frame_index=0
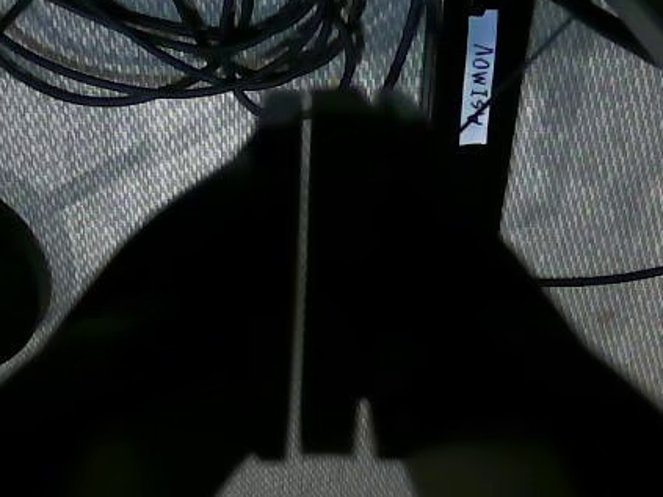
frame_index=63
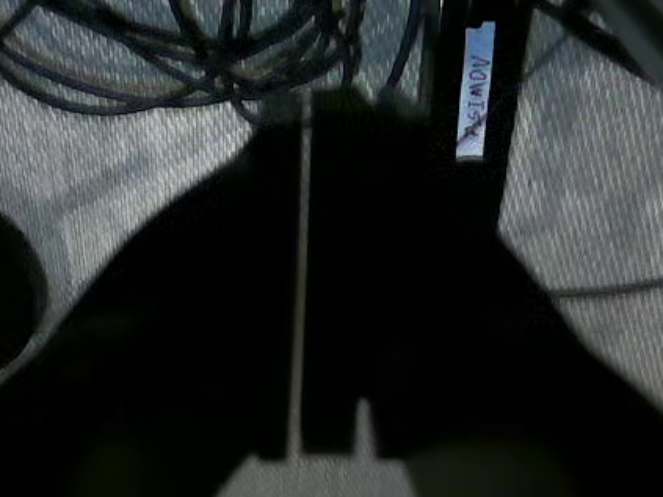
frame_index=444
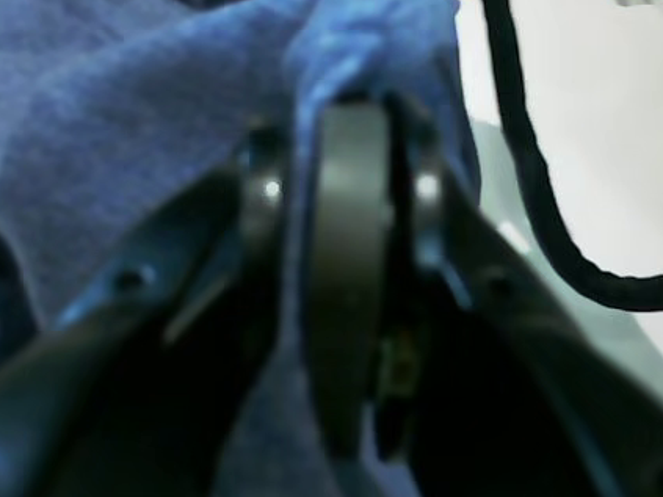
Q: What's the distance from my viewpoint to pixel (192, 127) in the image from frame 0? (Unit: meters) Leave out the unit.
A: 0.666
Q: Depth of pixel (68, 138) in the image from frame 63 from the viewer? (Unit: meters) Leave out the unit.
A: 0.481
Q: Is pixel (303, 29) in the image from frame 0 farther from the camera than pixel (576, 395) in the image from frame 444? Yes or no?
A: Yes
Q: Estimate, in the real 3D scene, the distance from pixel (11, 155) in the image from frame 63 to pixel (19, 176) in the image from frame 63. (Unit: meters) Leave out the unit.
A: 0.013
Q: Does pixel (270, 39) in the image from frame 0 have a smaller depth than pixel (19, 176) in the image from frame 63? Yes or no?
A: No
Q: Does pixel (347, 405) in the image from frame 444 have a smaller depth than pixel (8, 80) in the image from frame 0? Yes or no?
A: Yes
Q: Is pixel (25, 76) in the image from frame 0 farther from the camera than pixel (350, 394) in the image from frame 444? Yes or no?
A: Yes
